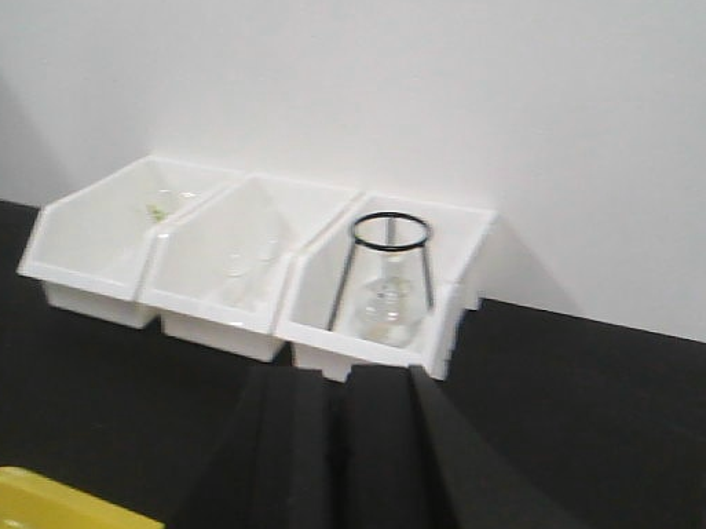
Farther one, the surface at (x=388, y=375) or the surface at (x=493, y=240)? The surface at (x=493, y=240)
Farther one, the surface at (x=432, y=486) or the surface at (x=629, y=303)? The surface at (x=629, y=303)
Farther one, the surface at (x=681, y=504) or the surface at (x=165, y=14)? The surface at (x=165, y=14)
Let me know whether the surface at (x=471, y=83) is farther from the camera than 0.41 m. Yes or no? Yes
